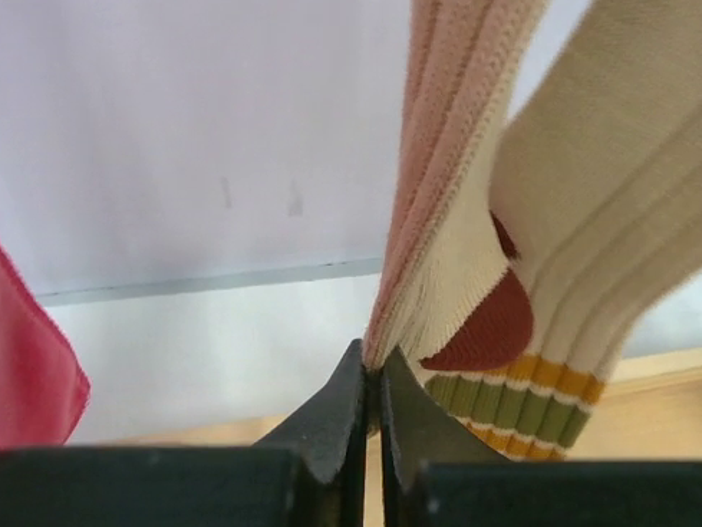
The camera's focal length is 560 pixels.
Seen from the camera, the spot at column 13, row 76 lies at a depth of 295 millimeters.
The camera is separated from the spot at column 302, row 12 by 306 millimeters.
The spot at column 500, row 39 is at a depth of 83 millimeters.
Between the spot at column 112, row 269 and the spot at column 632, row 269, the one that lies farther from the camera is the spot at column 112, row 269.
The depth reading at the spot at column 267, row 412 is 376 millimeters.
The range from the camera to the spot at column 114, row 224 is 386 millimeters.
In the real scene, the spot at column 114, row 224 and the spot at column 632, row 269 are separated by 330 millimeters, point to point.
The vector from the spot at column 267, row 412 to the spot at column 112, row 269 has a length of 156 millimeters.
